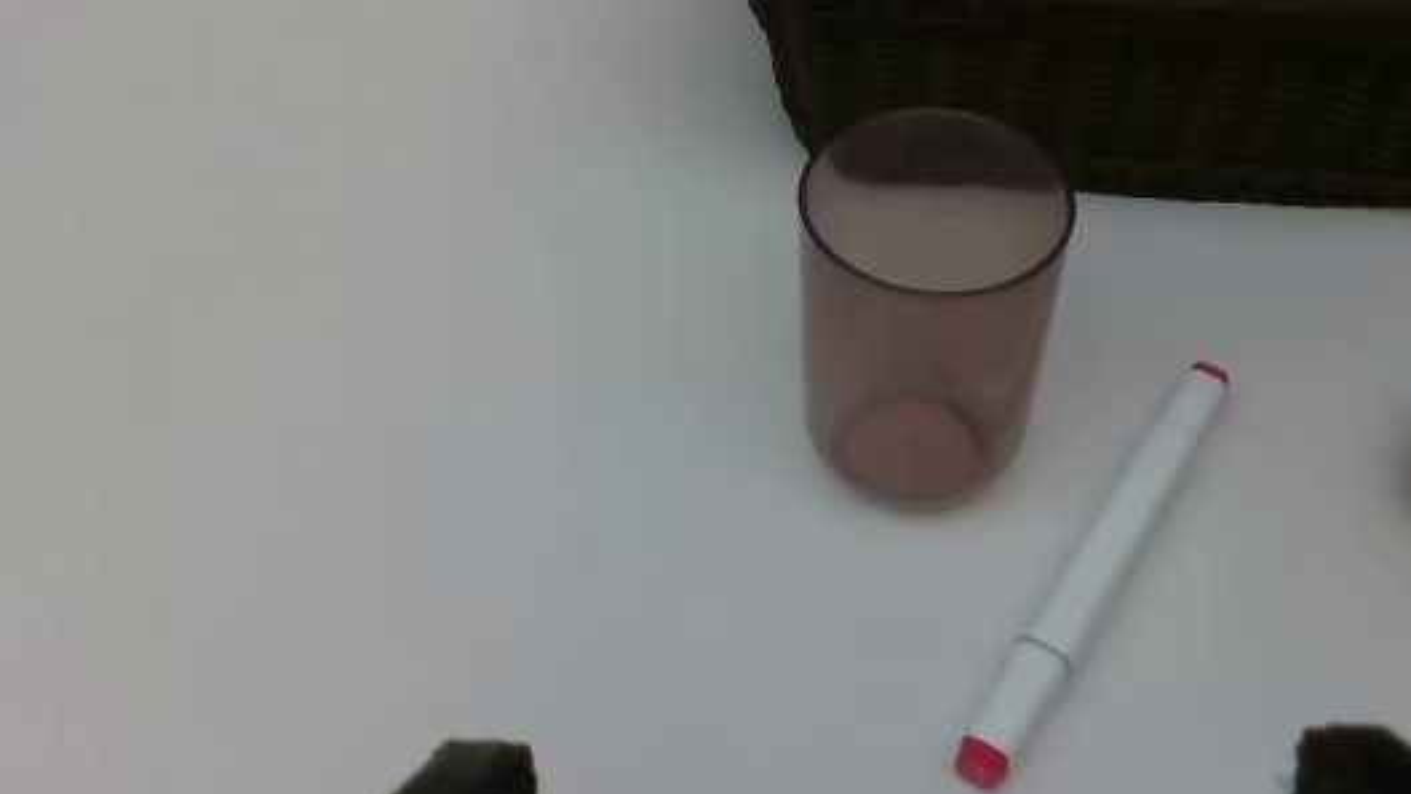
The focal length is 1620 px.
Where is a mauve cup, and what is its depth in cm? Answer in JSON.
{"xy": [936, 215], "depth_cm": 43.4}
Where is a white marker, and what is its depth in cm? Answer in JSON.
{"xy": [1048, 650], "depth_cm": 43.6}
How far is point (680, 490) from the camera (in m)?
0.480
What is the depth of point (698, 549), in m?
0.466
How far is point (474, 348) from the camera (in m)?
0.511
